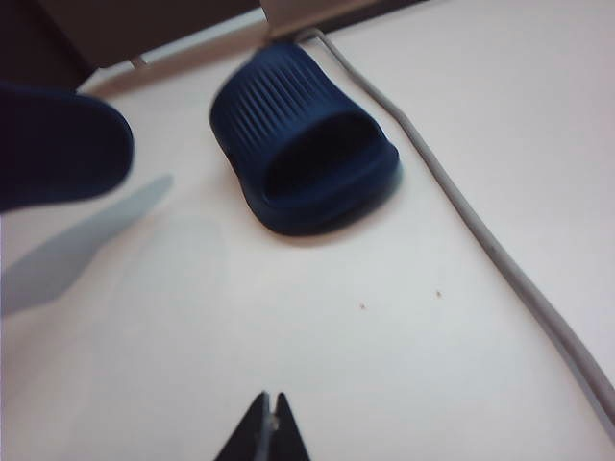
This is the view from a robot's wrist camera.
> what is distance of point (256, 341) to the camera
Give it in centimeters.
26.2 cm
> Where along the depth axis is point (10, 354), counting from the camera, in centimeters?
36.0 cm
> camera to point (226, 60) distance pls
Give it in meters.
0.642 m
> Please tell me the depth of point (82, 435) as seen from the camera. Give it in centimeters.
26.8 cm
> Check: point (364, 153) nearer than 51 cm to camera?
yes
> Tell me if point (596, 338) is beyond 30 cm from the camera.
no
